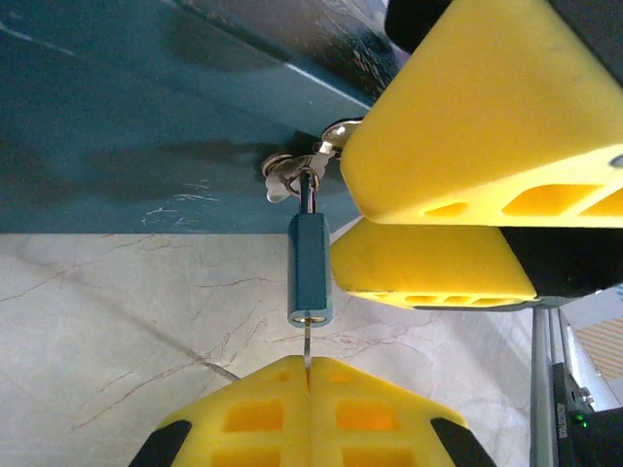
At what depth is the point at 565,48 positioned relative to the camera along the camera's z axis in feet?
0.153

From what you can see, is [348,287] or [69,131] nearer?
[69,131]

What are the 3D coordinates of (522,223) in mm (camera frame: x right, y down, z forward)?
(37, -2, 64)

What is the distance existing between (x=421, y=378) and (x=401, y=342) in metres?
0.020

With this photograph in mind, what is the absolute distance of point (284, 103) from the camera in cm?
8.0

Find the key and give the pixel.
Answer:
(307,347)

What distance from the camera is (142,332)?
0.103 m

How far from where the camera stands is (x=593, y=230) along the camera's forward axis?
0.112 metres

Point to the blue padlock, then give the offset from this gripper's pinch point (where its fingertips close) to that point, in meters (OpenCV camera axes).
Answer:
(310, 268), offset (0.000, -0.028, -0.005)

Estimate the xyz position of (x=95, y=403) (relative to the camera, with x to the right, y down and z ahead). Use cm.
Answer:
(-4.8, 3.9, 8.7)

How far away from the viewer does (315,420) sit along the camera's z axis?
0.064m

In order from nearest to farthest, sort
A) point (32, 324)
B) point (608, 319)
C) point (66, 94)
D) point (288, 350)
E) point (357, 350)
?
1. point (66, 94)
2. point (32, 324)
3. point (288, 350)
4. point (357, 350)
5. point (608, 319)

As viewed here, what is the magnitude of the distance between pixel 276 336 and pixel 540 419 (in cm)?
27.3

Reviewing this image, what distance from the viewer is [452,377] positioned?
0.219 m

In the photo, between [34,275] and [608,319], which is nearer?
[34,275]

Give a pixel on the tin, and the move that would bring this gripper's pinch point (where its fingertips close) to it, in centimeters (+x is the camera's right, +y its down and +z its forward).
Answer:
(127,126), offset (-3.5, -5.6, -2.0)

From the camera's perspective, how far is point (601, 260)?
11.3 centimetres

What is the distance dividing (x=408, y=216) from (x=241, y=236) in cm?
9.5

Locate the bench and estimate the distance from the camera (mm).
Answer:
(117, 321), 99 mm

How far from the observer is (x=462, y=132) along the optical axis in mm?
54

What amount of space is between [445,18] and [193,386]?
0.103m
